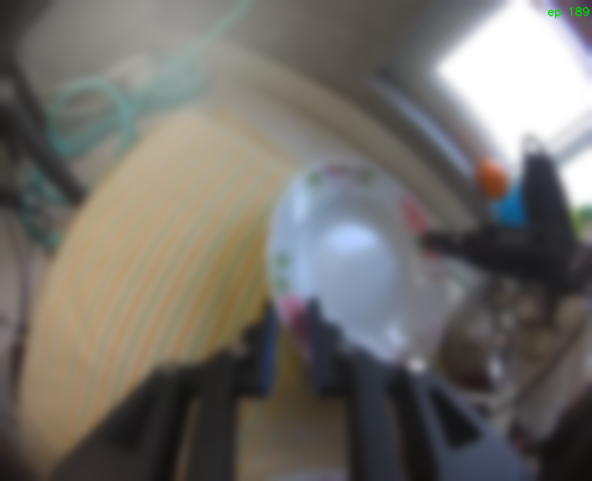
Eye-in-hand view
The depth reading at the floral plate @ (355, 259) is 181 mm.
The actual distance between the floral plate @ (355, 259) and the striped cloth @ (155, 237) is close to 151 mm.
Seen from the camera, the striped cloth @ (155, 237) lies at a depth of 131 mm.
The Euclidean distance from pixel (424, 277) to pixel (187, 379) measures 208 mm.
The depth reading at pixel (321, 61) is 221 mm.
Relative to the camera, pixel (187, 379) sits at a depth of 64 mm.
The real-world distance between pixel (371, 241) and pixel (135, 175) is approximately 201 mm.
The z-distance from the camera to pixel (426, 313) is 178 mm.
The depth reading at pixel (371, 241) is 192 mm.
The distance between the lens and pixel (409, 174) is 305 mm.
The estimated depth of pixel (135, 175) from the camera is 134 mm.
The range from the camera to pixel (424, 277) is 191 mm.
